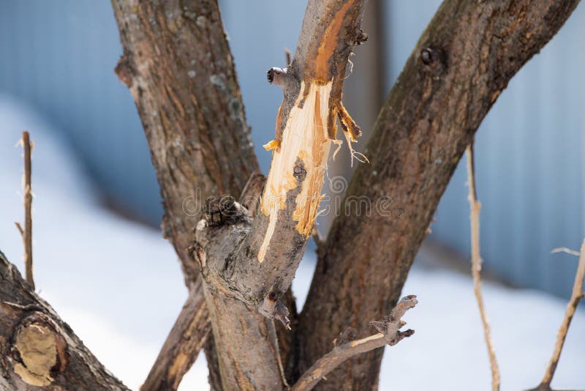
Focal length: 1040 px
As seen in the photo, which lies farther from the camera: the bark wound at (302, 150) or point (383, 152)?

Point (383, 152) lies farther out.

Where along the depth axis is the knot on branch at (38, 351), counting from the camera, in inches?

Somewhere near 25in.

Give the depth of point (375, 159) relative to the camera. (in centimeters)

About 78cm.

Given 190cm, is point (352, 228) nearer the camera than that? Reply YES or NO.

YES

